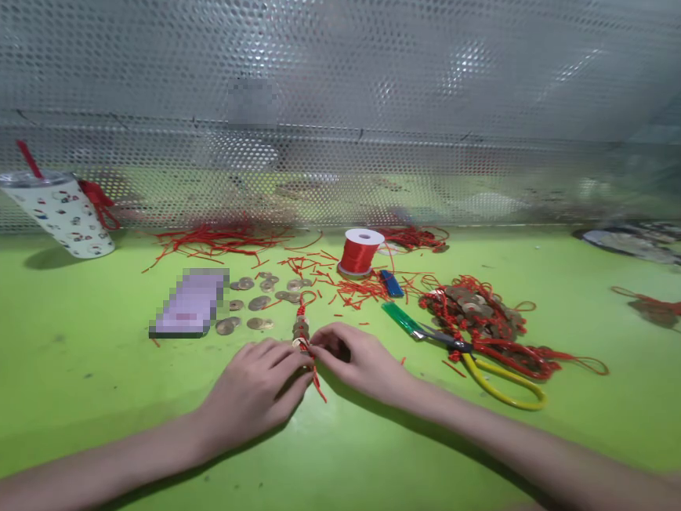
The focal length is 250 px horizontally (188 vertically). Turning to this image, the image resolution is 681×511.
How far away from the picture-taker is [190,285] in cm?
36.7

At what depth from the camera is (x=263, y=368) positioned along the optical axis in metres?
0.224

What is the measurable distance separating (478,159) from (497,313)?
518mm

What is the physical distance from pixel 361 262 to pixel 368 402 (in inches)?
11.37

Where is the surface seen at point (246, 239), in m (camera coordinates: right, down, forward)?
(-0.210, -0.047, 0.528)

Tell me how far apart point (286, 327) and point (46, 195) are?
1.398ft

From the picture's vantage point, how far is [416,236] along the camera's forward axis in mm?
633

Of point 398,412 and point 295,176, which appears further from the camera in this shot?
point 295,176

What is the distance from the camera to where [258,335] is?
0.322 metres

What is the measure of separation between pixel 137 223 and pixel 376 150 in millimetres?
651

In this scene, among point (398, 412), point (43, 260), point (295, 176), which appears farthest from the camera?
point (295, 176)

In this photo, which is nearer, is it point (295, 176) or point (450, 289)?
point (450, 289)

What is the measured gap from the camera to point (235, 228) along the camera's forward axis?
0.561 m

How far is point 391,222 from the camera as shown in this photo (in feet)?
2.353

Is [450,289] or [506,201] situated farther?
[506,201]

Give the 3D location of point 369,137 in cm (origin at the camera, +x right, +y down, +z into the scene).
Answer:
(5.7, -33.2, 55.2)

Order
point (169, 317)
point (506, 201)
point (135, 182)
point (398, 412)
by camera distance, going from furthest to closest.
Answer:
point (506, 201), point (135, 182), point (169, 317), point (398, 412)

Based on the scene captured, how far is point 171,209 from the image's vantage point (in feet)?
1.953

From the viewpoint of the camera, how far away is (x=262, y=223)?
1.913 feet

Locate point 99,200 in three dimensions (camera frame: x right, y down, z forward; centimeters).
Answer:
(-41.8, -12.9, 38.2)

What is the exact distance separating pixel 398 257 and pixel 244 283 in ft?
1.094

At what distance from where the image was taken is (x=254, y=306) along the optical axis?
369mm

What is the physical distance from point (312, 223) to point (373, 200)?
374 millimetres
